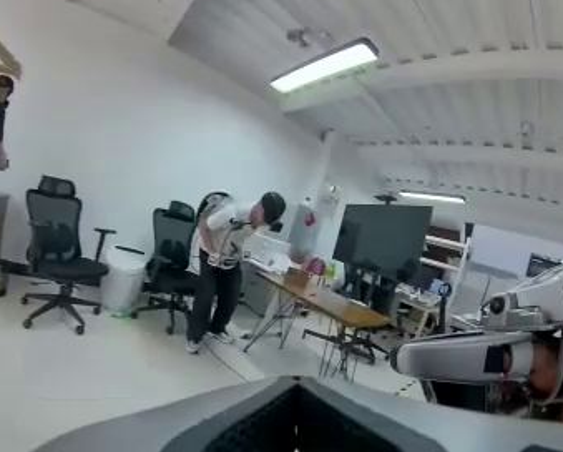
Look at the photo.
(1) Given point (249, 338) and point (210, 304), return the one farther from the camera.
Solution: Point (249, 338) is deeper.
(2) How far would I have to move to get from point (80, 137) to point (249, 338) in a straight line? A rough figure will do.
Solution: 2.5 meters or so.
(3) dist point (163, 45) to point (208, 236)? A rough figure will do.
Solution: It's about 2.2 meters.
